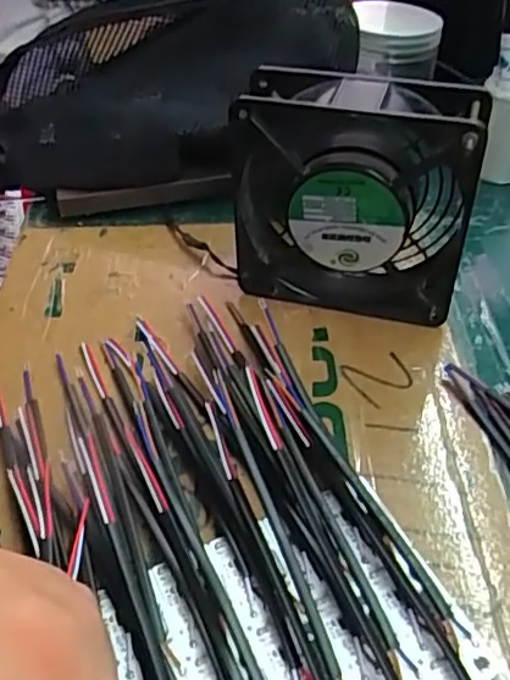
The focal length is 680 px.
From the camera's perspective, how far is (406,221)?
342 mm

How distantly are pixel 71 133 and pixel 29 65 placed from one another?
7.3 centimetres

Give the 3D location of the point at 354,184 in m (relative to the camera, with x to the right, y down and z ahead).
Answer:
(0.048, -0.075, 0.333)

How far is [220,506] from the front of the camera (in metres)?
0.299

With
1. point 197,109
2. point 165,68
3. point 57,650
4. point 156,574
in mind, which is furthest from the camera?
point 165,68

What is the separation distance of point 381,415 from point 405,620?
0.341ft

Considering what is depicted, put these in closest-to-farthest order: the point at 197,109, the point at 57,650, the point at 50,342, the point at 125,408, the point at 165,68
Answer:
the point at 57,650, the point at 125,408, the point at 50,342, the point at 197,109, the point at 165,68

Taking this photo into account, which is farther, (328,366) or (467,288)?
(467,288)

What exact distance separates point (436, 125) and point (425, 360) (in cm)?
12.0

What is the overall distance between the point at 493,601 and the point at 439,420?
3.59 inches

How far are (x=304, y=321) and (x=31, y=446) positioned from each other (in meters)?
0.163

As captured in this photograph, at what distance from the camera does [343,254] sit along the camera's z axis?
0.363m

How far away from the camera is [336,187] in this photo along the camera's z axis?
337 millimetres

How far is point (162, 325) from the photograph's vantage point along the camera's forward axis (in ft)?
1.276

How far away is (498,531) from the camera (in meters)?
0.291

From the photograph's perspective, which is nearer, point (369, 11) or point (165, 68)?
point (165, 68)

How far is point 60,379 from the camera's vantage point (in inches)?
14.21

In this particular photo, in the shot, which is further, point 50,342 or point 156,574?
point 50,342

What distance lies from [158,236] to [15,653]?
307 mm

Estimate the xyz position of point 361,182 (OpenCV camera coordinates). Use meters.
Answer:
(0.051, -0.076, 0.330)

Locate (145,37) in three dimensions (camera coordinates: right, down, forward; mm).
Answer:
(-78, -217, 492)

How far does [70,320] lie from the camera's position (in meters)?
0.395

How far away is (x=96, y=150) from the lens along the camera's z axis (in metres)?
0.487
